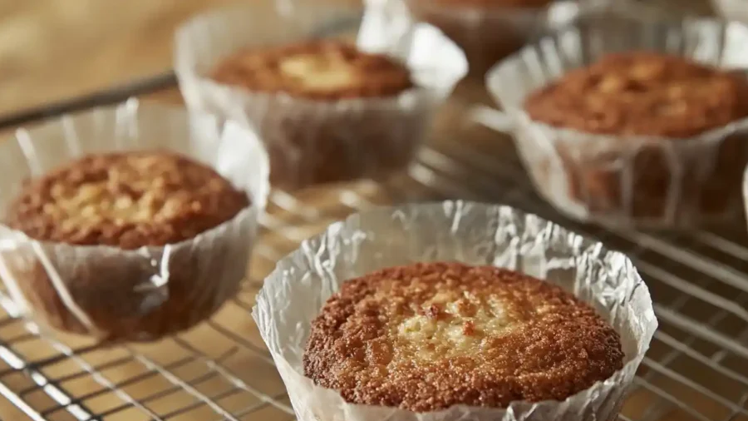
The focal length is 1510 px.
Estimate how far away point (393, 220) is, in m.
0.332
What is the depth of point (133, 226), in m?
0.331
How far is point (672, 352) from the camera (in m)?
0.331
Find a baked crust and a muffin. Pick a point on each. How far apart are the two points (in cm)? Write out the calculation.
Baked crust: pixel (457, 339), depth ~ 29.3 cm
Muffin: pixel (456, 352), depth ~ 28.9 cm
Gap in the image plane ~ 0.2 cm
Depth gap = 29.3 - 28.9 = 0.4 cm
Straight-line distance = sqrt(gap in the image plane**2 + depth gap**2) = sqrt(0.2**2 + 0.4**2) = 0.4 cm
